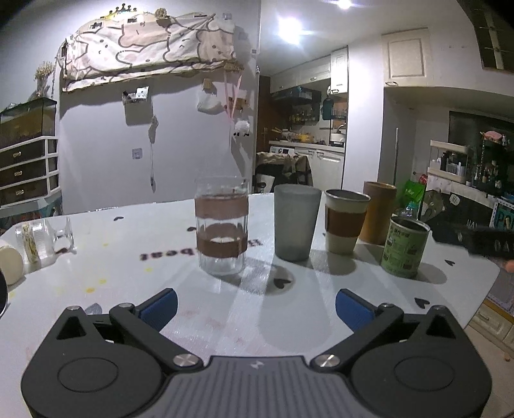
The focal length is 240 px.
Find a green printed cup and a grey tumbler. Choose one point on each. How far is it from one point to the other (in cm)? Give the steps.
Green printed cup: pixel (407, 235), depth ≈ 31.1 cm
Grey tumbler: pixel (297, 202), depth ≈ 34.0 cm
Offset across the image ≈ 17.7 cm
Depth offset = 34.0 − 31.1 = 2.9 cm
Total distance = √(offset across the image² + depth offset²) = √(17.7² + 2.9²) = 17.9 cm
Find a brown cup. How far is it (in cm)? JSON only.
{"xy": [382, 193], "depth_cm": 41.5}
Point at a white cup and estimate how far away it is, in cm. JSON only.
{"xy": [345, 206], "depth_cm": 36.7}
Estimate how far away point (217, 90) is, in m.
1.118
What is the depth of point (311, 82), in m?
2.348
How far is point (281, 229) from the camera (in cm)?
36.8
